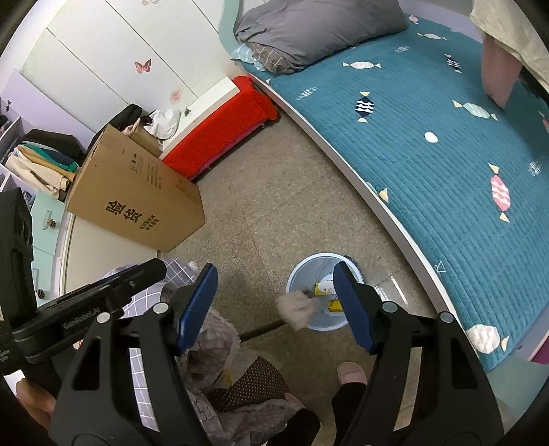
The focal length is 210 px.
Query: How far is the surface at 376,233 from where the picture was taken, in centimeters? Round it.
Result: I'd say 83 cm.
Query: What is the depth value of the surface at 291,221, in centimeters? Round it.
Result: It's about 105 cm away.
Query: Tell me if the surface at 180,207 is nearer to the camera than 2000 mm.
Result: Yes.
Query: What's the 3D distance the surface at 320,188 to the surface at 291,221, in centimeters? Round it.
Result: Around 22 cm, point to point.
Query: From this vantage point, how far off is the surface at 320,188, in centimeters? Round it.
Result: Roughly 105 cm.
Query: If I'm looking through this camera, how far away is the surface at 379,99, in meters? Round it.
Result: I'd say 0.58 m.
